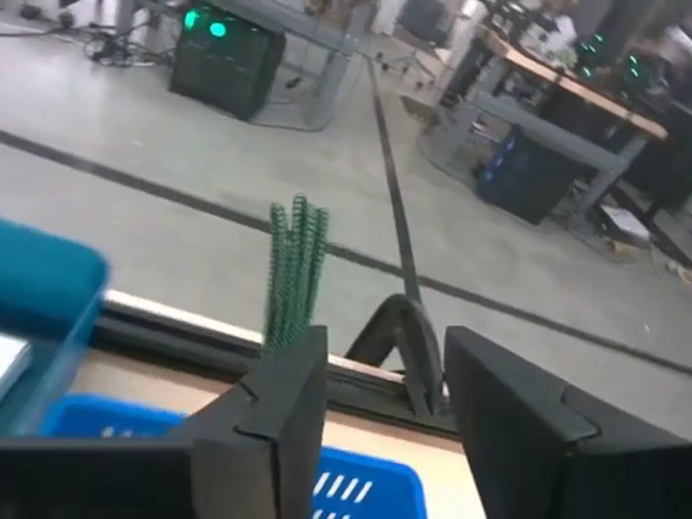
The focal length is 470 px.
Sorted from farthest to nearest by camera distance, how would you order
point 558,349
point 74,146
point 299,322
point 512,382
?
1. point 558,349
2. point 74,146
3. point 299,322
4. point 512,382

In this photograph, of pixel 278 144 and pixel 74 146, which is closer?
pixel 74 146

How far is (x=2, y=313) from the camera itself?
0.753 ft

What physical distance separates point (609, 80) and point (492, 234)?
1437mm

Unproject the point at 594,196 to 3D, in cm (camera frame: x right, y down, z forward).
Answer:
(175.9, -44.3, 329.3)

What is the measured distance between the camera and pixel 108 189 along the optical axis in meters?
1.706

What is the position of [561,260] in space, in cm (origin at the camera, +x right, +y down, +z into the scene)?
(133.9, 0.5, 289.4)

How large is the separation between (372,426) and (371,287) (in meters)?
1.573

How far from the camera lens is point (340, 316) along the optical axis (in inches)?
65.38

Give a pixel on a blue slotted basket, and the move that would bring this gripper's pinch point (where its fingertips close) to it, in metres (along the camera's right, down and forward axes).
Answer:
[378, 485], offset (0.005, 0.082, 0.099)

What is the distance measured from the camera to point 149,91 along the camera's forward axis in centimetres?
239.8

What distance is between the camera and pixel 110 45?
254.0 centimetres

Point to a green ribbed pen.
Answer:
[299, 271]

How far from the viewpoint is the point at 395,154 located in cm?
306.8

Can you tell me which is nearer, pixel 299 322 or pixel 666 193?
pixel 299 322

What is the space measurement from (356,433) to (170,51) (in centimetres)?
289.0

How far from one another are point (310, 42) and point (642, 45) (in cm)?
225.7

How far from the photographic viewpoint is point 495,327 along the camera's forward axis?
201.9 centimetres

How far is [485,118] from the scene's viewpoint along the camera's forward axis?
3030 millimetres
